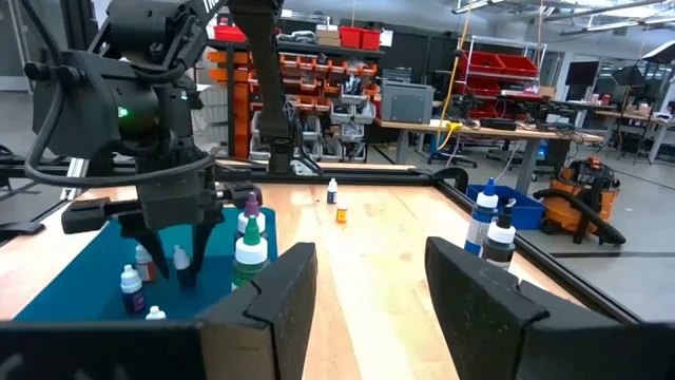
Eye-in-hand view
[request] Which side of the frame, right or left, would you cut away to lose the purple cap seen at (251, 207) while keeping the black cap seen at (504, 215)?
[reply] Left
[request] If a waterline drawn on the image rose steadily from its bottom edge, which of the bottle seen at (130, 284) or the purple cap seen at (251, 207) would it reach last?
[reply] The purple cap
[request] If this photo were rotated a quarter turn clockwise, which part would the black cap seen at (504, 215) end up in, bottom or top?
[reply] Bottom
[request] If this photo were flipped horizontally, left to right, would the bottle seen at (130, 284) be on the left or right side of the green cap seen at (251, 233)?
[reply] Right
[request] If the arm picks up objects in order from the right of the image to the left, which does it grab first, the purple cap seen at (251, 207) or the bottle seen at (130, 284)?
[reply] The purple cap
